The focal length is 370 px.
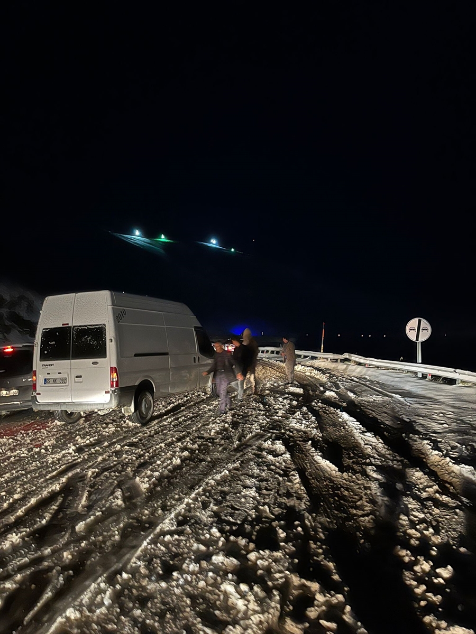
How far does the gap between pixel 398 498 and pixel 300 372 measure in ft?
41.4

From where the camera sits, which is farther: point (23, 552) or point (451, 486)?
point (451, 486)

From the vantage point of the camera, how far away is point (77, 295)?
7535 millimetres

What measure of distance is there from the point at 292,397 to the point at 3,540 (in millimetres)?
7581

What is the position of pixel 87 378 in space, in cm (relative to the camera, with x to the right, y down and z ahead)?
(-290, 118, 718)

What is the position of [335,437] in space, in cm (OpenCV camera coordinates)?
(167, 207, 643)

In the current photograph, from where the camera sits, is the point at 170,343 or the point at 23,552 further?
the point at 170,343

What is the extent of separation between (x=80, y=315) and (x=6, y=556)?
4.77 metres

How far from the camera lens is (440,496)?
13.8 ft

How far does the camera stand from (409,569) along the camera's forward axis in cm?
296

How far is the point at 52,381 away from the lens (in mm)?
7449

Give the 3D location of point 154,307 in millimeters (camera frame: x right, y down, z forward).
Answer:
(-1963, -217, 8734)

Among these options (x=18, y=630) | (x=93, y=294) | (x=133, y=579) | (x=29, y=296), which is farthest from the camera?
(x=29, y=296)

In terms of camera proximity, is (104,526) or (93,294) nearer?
(104,526)

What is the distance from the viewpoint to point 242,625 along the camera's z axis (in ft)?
7.97

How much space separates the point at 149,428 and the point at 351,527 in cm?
468

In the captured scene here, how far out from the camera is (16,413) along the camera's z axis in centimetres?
957

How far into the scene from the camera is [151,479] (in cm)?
480

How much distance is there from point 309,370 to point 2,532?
14873 mm

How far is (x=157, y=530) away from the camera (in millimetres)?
3594

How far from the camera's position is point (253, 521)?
3689 mm

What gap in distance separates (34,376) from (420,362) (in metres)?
12.8

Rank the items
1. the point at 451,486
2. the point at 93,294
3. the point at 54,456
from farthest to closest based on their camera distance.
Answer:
the point at 93,294, the point at 54,456, the point at 451,486
